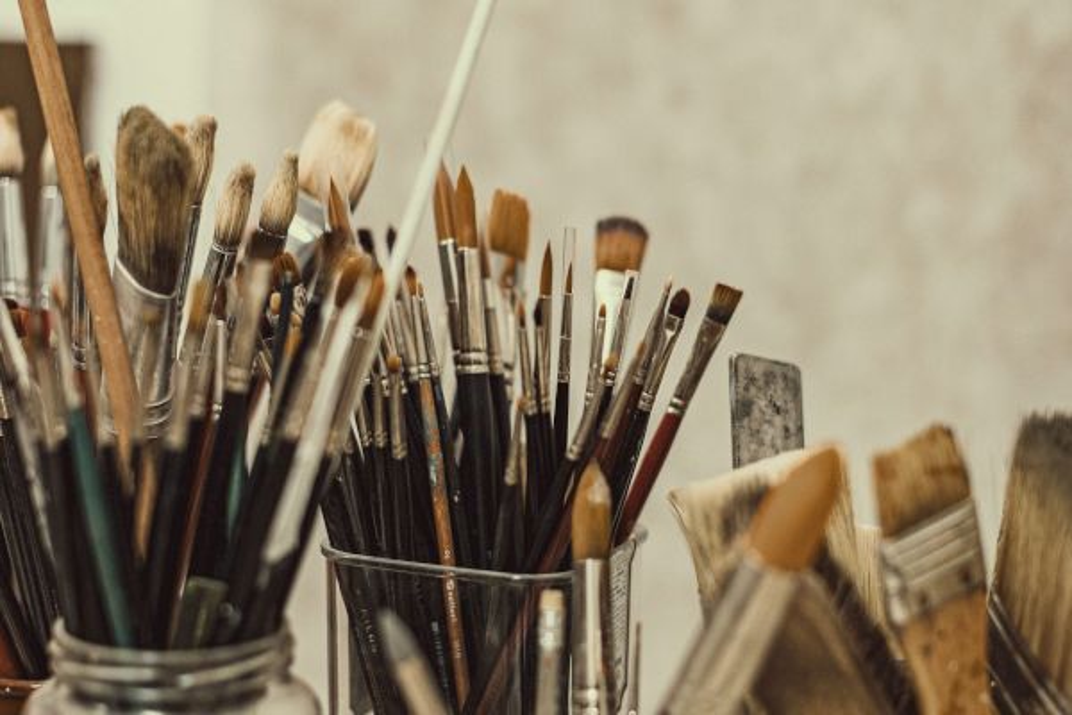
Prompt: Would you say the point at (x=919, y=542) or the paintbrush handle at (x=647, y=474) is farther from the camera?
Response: the paintbrush handle at (x=647, y=474)

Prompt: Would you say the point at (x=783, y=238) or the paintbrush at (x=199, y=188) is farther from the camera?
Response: the point at (x=783, y=238)

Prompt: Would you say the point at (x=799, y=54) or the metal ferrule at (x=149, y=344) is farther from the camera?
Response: the point at (x=799, y=54)

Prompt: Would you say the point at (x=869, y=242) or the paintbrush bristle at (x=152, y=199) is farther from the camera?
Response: the point at (x=869, y=242)

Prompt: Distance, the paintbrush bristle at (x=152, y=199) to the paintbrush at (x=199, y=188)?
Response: 56 mm

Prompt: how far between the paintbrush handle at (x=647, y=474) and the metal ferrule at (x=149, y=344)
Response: 168 mm

